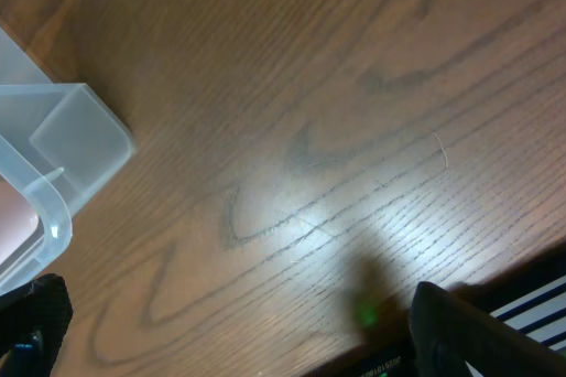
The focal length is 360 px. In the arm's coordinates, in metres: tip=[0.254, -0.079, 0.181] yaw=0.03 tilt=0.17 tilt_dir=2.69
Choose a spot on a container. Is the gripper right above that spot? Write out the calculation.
Container: pixel (43, 130)
Where the gripper would land: (273, 136)
Gap right in the picture ≈ -0.193 m
Gap up in the picture ≈ -0.002 m
Picture right, in the arm's axes = (cos(yaw), sin(yaw)) = (cos(0.03), sin(0.03)) = (1.000, 0.030)
Picture up, in the arm's axes = (-sin(yaw), cos(yaw)) = (-0.030, 1.000)
Move = gap right · picture right + gap up · picture up = -0.193 · (1.000, 0.030) + (-0.002) · (-0.030, 1.000) = (-0.193, -0.008) m
Goal = tip + move = (0.254, -0.079) + (-0.193, -0.008) = (0.061, -0.087) m
Length of the move = √((-0.193)² + (-0.008)²) = 0.193 m
Lined up (within 0.02 m)? 0.193 ≥ 0.02, so no
